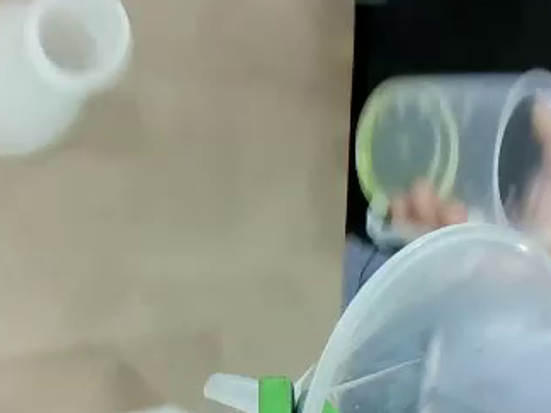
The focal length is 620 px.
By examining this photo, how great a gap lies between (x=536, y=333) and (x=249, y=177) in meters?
0.346

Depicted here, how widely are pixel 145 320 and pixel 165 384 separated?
0.193 feet

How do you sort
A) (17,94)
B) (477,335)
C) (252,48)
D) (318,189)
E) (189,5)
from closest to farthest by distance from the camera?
(477,335) < (17,94) < (189,5) < (252,48) < (318,189)

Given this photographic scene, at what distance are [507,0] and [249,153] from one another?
26.0 cm

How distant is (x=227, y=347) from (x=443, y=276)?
35.9cm

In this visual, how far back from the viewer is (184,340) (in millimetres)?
483

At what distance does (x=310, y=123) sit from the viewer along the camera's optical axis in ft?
1.773

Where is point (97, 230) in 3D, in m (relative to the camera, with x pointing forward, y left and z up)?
(0.436, 0.130, -0.016)

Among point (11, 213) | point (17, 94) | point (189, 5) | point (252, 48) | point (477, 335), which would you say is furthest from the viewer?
point (252, 48)

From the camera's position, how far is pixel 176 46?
0.461m

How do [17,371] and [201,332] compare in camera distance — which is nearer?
[17,371]

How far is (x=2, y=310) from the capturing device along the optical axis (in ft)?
1.298

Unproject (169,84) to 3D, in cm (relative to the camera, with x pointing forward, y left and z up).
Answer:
(45.9, 8.1, 9.4)

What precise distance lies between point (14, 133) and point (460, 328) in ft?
0.926

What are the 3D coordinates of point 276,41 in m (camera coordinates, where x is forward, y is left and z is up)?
(0.513, -0.001, 0.141)

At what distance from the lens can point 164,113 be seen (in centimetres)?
46.0

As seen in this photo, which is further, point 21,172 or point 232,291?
point 232,291

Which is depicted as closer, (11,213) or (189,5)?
(11,213)

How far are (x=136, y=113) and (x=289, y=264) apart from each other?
7.54 inches

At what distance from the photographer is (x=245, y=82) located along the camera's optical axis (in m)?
0.499

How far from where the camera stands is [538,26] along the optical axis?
0.471 m

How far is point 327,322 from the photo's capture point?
573 mm

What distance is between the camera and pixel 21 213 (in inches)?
15.79
